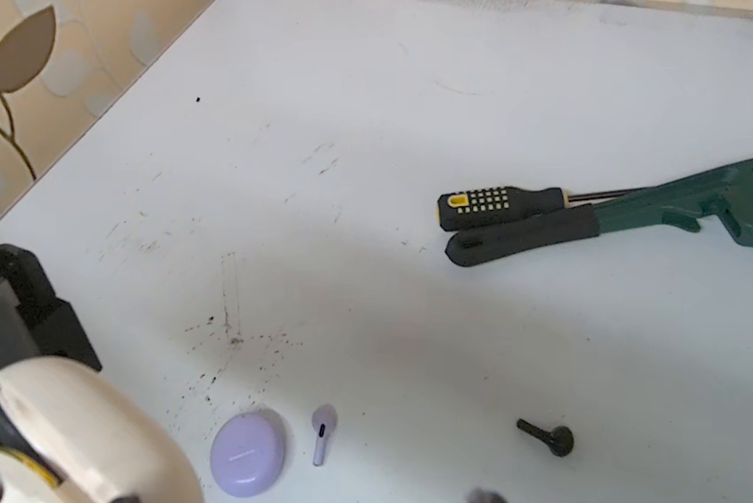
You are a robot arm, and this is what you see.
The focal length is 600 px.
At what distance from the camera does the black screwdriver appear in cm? 44.7 cm
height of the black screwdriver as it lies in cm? 2.9 cm
